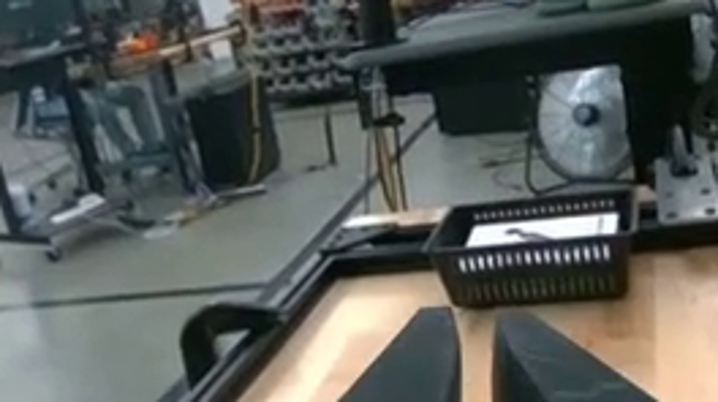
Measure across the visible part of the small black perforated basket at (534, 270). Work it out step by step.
Actual span: about 13.8 cm
Edge pixels: (434, 260), (629, 242)
Apparent span = sqrt((629 - 434)^2 + (260 - 242)^2) = 196 px
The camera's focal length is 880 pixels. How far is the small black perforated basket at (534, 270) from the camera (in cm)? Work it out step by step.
Distance from the camera = focal length * actual span / apparent span = 880 * 13.8 / 196 = 62.0 cm
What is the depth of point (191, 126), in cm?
438.5
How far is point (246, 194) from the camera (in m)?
4.49
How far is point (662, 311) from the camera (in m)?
0.59
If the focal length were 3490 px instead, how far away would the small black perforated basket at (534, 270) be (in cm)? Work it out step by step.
Distance from the camera = focal length * actual span / apparent span = 3490 * 13.8 / 196 = 245.7 cm
